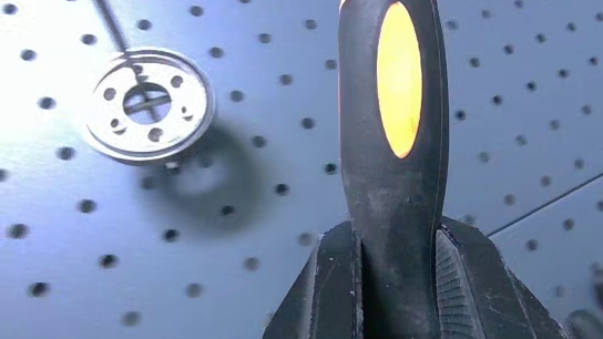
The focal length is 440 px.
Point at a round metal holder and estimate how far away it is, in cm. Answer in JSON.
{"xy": [147, 105], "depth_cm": 18.0}
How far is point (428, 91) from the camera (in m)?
0.09
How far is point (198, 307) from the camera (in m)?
0.18
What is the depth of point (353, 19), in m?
0.09
